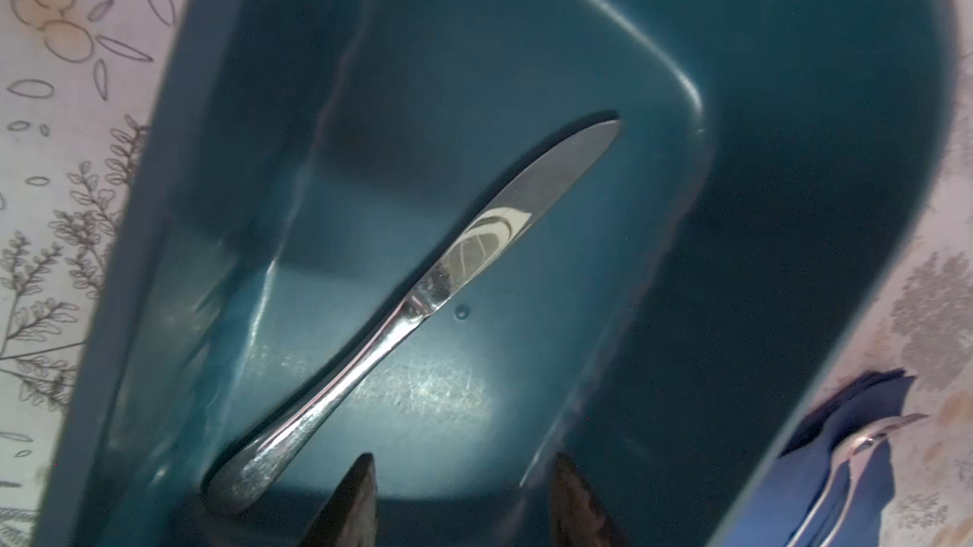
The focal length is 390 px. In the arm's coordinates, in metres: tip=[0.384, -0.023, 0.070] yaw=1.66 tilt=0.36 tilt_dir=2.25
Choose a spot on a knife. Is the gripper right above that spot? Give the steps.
Knife: at (437, 283)
Where the gripper would land: (417, 357)
Gap right in the image ≈ 0.007 m
Gap up in the image ≈ 0.026 m
Image right, in the arm's axes = (cos(yaw), sin(yaw)) = (cos(1.66), sin(1.66)) = (-0.089, 0.996)
Image up, in the arm's axes = (-sin(yaw), cos(yaw)) = (-0.996, -0.089)
Move = gap right × image right + gap up × image up = 0.007 × (-0.089, 0.996) + 0.026 × (-0.996, -0.089) = (-0.027, 0.005) m
New position = tip + move = (0.384, -0.023) + (-0.027, 0.005) = (0.357, -0.018) m
Distance to move = √((-0.027)² + 0.005²) = 0.027 m
Lined up (within 0.02 m)? 0.027 ≥ 0.02, so no
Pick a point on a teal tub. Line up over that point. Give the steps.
Teal tub: at (831, 125)
Where the gripper would land: (417, 357)
Gap right in the image ≈ 0.115 m
Gap up in the image ≈ 0.076 m
Image right, in the arm's axes = (cos(yaw), sin(yaw)) = (cos(1.66), sin(1.66)) = (-0.089, 0.996)
Image up, in the arm's axes = (-sin(yaw), cos(yaw)) = (-0.996, -0.089)
Move = gap right × image right + gap up × image up = 0.115 × (-0.089, 0.996) + 0.076 × (-0.996, -0.089) = (-0.086, 0.108) m
New position = tip + move = (0.384, -0.023) + (-0.086, 0.108) = (0.298, 0.085) m
Distance to move = √((-0.086)² + 0.108²) = 0.138 m
Lined up already (within 0.02 m)? 0.138 ≥ 0.02, so no
